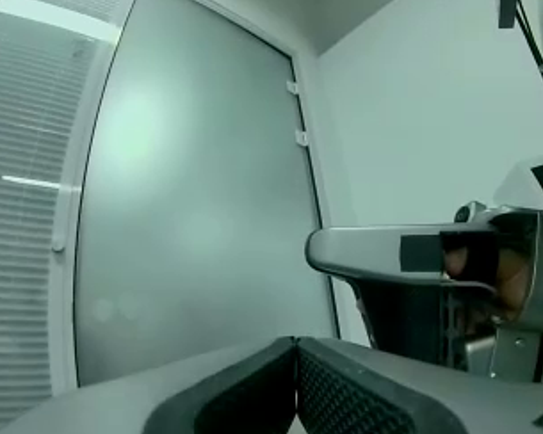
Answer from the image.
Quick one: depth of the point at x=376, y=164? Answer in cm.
Maybe 115.4 centimeters.

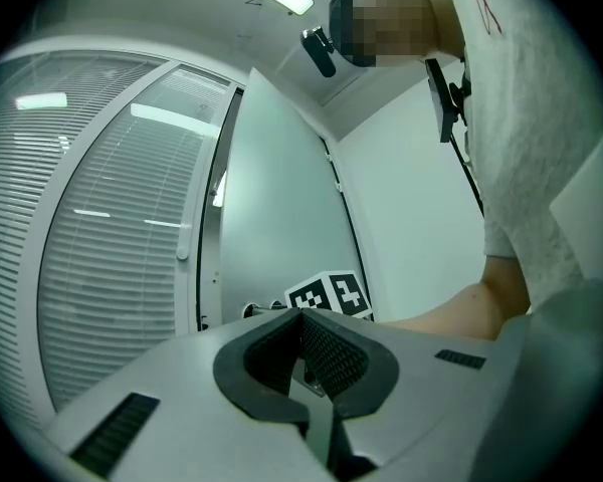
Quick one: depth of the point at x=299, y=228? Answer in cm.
Maybe 64.9 centimeters.

